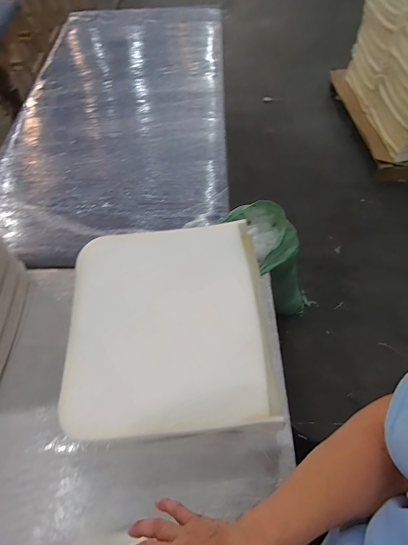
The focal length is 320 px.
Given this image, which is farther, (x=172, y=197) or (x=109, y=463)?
(x=172, y=197)

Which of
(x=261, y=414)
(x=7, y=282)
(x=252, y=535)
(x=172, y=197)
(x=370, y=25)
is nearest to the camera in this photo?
(x=252, y=535)

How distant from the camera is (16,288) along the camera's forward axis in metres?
0.88

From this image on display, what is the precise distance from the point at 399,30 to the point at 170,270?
6.279 ft

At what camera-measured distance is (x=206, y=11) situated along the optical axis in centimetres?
189.0

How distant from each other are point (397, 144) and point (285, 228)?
4.508 feet

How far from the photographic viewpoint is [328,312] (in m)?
1.52

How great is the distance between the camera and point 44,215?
3.514ft

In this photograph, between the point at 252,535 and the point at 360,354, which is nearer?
the point at 252,535

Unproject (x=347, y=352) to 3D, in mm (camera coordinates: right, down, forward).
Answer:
(654, 364, 1465)

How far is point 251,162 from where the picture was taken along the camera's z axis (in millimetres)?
2328

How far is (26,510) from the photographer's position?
2.220 feet

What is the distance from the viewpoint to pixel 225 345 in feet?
2.29

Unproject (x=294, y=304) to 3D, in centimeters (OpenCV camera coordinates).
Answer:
(43.1, 15.5, 153.7)

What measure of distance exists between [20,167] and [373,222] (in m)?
1.84

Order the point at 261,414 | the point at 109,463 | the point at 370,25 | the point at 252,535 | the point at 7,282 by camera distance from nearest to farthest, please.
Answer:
the point at 252,535
the point at 261,414
the point at 109,463
the point at 7,282
the point at 370,25

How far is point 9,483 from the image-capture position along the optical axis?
0.70 m

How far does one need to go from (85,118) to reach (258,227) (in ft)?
2.96

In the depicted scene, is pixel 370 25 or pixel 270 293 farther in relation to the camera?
pixel 370 25

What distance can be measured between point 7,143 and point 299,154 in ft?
5.70

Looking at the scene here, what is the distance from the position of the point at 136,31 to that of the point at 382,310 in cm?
213.2

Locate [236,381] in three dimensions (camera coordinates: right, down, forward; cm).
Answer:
(6.6, 22.0, 64.9)

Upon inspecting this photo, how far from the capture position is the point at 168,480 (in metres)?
0.68
